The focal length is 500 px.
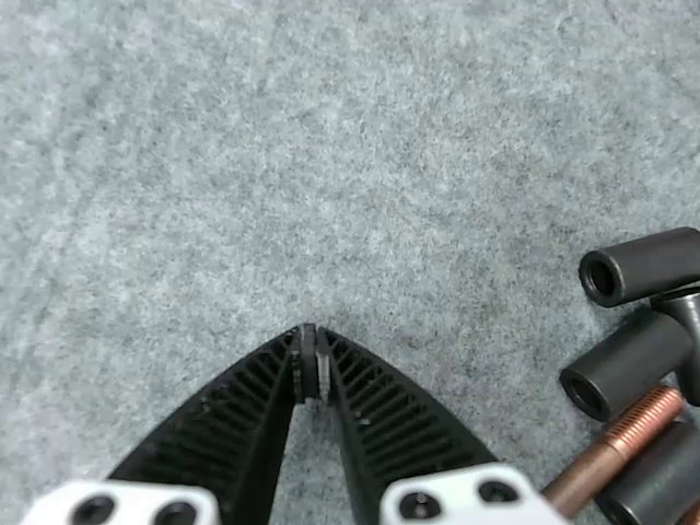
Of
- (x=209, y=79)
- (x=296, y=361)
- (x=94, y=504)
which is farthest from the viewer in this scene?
(x=209, y=79)

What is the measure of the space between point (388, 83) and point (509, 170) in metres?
0.045

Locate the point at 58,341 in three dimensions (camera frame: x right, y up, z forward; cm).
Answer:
(-7.2, -2.2, 12.9)

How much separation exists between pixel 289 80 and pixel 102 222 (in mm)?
66

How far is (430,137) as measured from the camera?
15.0 cm

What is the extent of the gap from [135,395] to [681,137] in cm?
18.0

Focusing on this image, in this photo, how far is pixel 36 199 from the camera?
0.434 ft

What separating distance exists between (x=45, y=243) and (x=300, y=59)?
0.284ft

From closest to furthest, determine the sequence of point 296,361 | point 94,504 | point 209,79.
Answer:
point 94,504, point 296,361, point 209,79

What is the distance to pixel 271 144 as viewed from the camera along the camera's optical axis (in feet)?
0.468

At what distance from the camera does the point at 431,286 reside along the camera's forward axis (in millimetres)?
145

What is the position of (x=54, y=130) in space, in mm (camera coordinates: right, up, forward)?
(-76, 34, 135)

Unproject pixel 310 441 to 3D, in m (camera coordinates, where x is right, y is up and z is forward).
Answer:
(-0.007, -0.049, 0.134)

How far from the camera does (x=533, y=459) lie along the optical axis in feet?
0.457

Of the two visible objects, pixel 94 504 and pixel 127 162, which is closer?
pixel 94 504

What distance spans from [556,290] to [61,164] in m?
0.144

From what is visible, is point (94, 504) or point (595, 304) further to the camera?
point (595, 304)

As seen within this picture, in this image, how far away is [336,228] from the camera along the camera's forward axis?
0.143 meters

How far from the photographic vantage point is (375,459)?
84 mm

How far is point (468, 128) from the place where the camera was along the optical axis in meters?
0.152

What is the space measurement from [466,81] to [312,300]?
8.2cm

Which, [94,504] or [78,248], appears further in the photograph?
[78,248]

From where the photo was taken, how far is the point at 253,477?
8.4 centimetres
